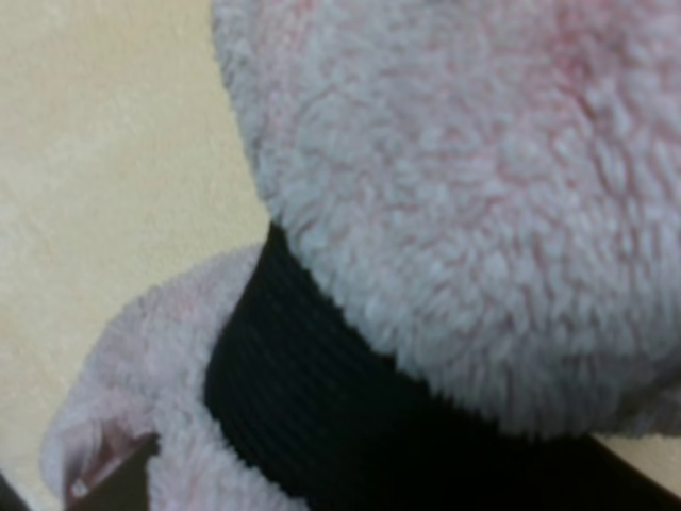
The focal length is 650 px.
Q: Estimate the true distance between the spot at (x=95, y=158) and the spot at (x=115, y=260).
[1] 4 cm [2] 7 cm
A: [1]
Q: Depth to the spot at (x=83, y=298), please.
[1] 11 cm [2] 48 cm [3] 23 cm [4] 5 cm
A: [3]
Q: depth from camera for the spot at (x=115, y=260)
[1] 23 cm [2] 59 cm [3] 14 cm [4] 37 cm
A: [1]
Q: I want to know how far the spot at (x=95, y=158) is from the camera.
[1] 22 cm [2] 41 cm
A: [1]
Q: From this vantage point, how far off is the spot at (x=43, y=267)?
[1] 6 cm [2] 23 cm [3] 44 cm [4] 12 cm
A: [2]
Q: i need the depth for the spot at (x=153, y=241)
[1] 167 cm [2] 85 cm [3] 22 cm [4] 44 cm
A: [3]
